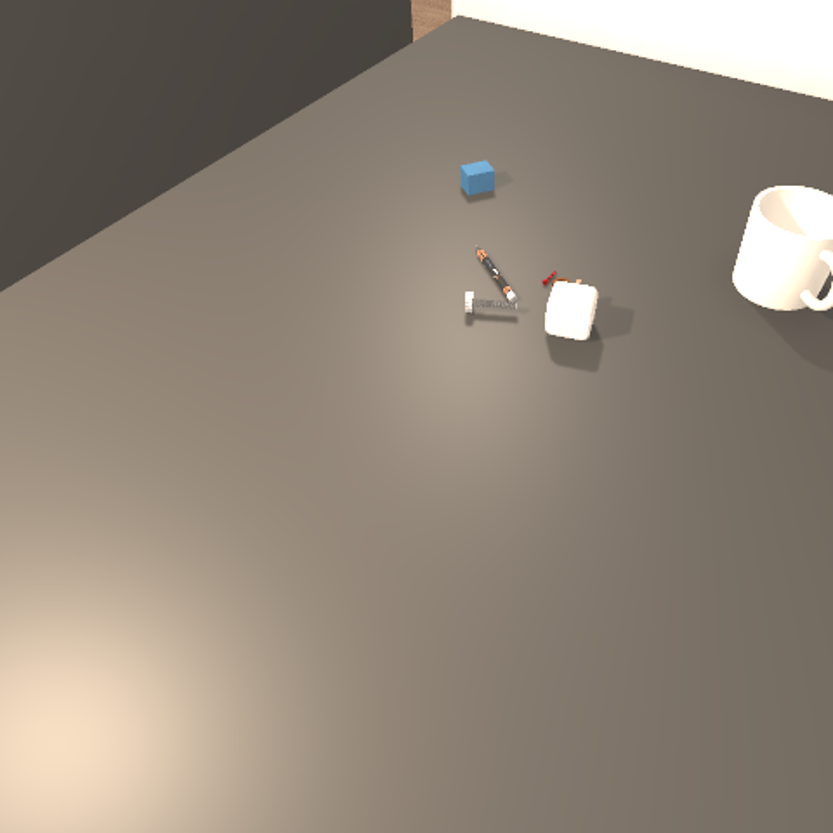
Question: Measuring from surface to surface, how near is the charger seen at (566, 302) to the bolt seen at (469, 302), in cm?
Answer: 3.1cm

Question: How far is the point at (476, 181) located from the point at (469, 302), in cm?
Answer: 21.4cm

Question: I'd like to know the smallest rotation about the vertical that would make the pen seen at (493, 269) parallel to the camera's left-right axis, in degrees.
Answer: 71 deg

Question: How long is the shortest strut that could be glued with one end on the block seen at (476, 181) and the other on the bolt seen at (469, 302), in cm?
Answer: 19.3cm

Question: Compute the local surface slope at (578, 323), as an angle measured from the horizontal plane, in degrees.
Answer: 90 deg

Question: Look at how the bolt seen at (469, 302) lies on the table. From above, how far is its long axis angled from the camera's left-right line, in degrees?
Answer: 9 deg

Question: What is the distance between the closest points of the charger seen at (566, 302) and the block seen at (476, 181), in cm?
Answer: 21.2cm

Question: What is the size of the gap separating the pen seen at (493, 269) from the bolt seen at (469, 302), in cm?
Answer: 1.0cm

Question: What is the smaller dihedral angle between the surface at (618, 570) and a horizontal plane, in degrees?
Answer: 0 deg

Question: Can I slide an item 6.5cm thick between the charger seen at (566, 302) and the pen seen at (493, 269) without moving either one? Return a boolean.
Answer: false

